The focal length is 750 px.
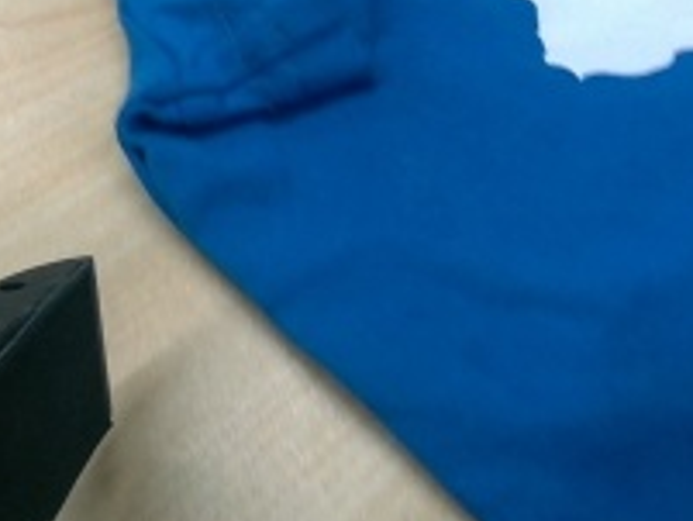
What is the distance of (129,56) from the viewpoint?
0.14 meters

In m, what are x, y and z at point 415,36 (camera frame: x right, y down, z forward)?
(0.013, -0.041, 0.134)

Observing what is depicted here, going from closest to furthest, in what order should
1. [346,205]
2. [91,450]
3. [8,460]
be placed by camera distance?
1. [8,460]
2. [91,450]
3. [346,205]

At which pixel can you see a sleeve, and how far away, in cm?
(239,12), 12.5 cm

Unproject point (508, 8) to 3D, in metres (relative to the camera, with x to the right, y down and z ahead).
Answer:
(0.030, -0.047, 0.137)

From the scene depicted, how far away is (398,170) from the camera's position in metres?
0.12

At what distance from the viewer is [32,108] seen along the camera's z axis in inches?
5.18

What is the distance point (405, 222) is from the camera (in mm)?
116

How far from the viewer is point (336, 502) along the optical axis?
0.326 ft

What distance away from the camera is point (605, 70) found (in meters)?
0.13

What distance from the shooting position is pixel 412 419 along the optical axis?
4.04 inches

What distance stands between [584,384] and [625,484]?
0.046 feet

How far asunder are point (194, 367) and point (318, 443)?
0.02 m

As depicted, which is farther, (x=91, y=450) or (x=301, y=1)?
(x=301, y=1)

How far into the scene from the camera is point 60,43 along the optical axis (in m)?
0.14

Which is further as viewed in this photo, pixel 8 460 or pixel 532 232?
pixel 532 232

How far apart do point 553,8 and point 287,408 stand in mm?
88

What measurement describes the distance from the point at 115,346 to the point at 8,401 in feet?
0.13
